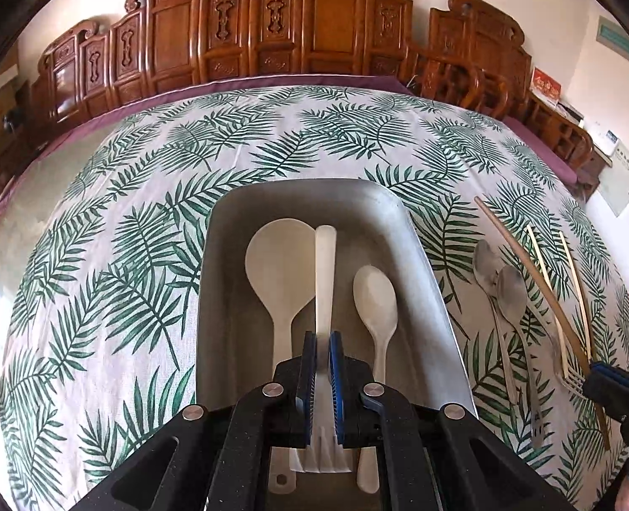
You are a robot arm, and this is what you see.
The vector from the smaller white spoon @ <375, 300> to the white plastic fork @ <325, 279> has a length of 0.037 meters.
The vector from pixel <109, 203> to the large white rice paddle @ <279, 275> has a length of 0.250 meters.
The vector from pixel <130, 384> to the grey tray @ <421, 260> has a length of 0.207 meters.
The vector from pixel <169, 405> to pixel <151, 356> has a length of 0.038 meters.
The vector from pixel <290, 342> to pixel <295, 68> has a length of 1.150 meters.
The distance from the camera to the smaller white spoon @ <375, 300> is 0.158 meters.
